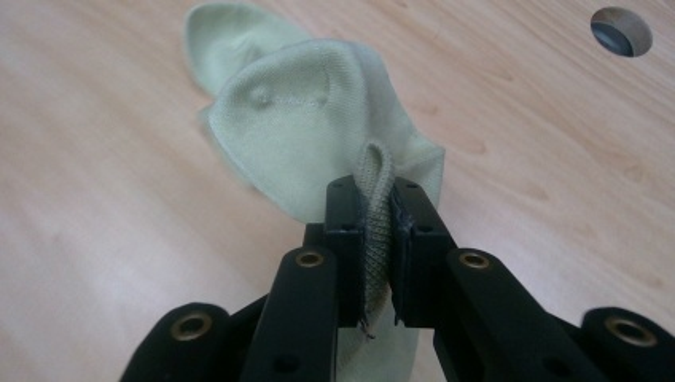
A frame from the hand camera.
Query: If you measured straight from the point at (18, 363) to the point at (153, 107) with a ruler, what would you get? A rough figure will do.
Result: 16 cm
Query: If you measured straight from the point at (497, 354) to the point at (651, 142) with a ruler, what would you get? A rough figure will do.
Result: 29 cm
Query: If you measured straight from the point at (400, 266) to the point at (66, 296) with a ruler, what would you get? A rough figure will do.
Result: 20 cm
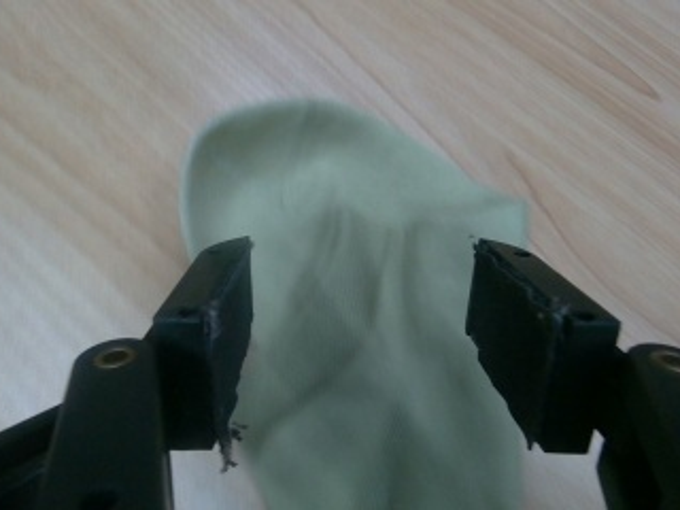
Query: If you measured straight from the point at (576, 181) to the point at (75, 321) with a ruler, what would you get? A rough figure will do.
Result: 16 cm
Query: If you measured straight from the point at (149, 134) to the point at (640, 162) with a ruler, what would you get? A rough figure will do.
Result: 16 cm
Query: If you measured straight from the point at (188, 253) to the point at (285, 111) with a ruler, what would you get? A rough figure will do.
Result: 5 cm
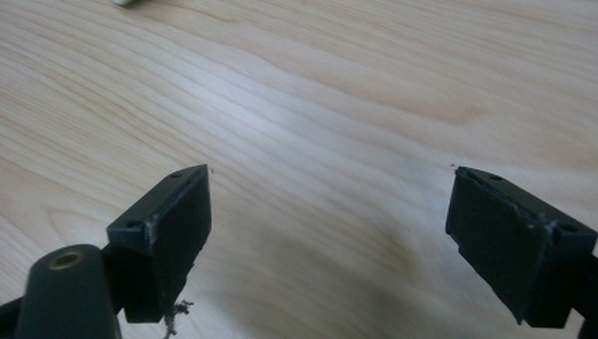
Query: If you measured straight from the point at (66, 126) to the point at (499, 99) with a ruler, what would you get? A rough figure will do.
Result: 21 cm
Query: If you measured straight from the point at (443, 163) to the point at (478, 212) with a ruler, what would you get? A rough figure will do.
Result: 6 cm
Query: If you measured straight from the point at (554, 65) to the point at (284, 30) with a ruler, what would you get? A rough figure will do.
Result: 14 cm
